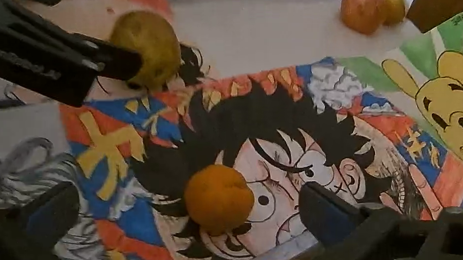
(1) Which is nearer to us in this shot, the small yellow-green fruit @ x=145, y=32 or the small orange @ x=219, y=199?
Solution: The small orange.
(2) Can I get the width of the small orange @ x=219, y=199? Roughly is fine. Don't use digits.
Solution: Four centimetres.
